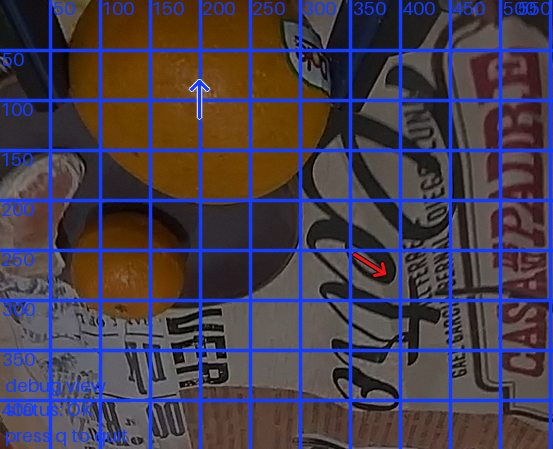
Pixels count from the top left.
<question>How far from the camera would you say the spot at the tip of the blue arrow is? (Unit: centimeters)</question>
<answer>Around 9.6 centimeters</answer>
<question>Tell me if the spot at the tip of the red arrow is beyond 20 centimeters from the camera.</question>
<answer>Yes</answer>
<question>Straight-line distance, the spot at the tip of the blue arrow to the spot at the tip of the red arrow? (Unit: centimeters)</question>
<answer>Around 24.2 centimeters</answer>
